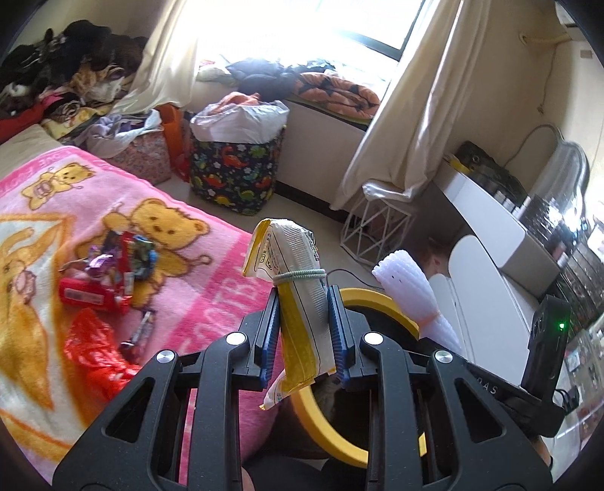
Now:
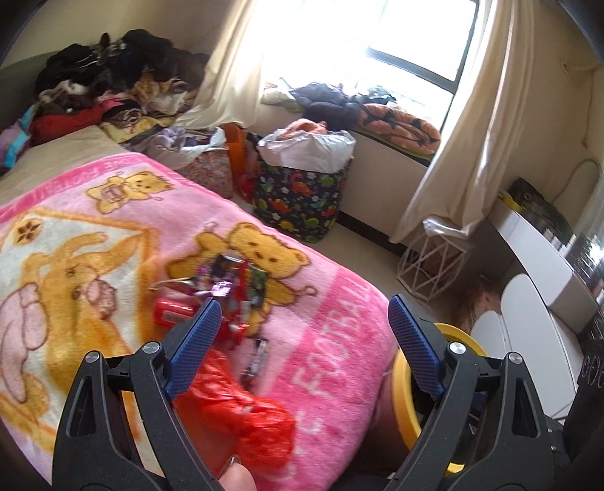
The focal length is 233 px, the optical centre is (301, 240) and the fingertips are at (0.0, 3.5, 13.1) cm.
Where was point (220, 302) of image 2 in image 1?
[108, 275]
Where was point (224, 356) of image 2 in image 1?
[108, 327]
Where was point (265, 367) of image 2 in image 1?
[150, 338]
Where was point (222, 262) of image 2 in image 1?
[113, 237]
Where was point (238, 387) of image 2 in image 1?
[116, 356]
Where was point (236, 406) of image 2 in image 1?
[111, 373]
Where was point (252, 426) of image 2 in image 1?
[118, 392]
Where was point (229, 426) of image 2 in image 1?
[104, 392]
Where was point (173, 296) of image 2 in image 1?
[77, 276]
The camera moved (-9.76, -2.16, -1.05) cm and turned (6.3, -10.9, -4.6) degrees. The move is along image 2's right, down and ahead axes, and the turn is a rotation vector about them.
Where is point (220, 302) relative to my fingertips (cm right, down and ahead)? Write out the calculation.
Match in image 1: (108, 275)
Lens distortion: too large to triangulate
Estimated depth ≈ 24.6 cm
Right of the camera ≈ -9.2 cm
Down from the camera ≈ 7.0 cm
From the fingertips = (right, down, depth) − fingertips = (-9.2, 7.0, 24.6) − (0.0, 3.5, 13.1) = (-9.2, 3.5, 11.5) cm
Would the fingertips close on that exact spot? no
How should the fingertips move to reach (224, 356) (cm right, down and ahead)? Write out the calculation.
Match in image 1: (108, 327)
Lens distortion: too large to triangulate
Estimated depth ≈ 20.3 cm
Right of the camera ≈ -7.8 cm
Down from the camera ≈ 11.6 cm
From the fingertips = (right, down, depth) − fingertips = (-7.8, 11.6, 20.3) − (0.0, 3.5, 13.1) = (-7.8, 8.1, 7.2) cm
Would the fingertips close on that exact spot? no
